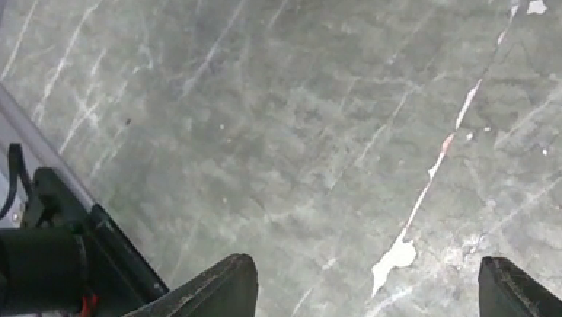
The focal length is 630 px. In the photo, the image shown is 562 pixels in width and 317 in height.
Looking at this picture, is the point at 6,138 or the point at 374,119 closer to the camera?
the point at 374,119

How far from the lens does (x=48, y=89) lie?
22.74 inches

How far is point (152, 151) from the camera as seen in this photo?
1.498ft

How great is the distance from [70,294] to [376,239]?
267 mm

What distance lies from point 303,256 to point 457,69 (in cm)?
13.2

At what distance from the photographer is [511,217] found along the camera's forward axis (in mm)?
253

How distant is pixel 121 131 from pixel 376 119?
0.781ft

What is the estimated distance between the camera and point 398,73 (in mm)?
302

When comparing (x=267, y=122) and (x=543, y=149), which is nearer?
(x=543, y=149)

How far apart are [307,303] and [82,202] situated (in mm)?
251

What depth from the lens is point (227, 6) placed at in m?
0.402

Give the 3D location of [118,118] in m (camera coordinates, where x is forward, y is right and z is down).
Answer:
(0.492, -0.116, -0.028)

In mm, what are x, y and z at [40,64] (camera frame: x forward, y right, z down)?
(592, -203, -80)

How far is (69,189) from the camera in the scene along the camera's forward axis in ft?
1.761

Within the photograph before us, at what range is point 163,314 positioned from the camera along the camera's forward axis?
0.106 metres

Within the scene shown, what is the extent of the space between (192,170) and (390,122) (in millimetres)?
162

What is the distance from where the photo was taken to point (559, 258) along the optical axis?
0.236 metres

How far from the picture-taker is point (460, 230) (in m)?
0.270

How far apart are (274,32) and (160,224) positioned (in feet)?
0.520

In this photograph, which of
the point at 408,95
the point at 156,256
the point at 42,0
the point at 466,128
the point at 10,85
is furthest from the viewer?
the point at 10,85

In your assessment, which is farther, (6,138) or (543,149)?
(6,138)

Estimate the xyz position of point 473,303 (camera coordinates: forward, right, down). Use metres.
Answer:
(0.263, 0.084, 0.063)

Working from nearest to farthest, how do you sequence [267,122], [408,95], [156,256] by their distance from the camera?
[408,95] → [267,122] → [156,256]
